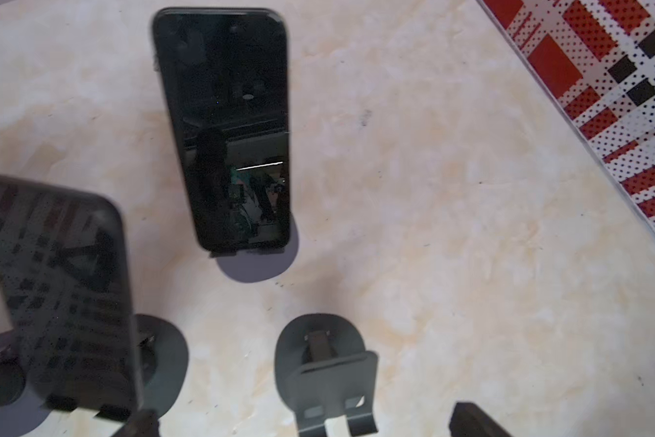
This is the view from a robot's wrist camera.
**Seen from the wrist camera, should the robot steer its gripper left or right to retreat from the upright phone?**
right

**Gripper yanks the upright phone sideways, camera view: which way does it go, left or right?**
right

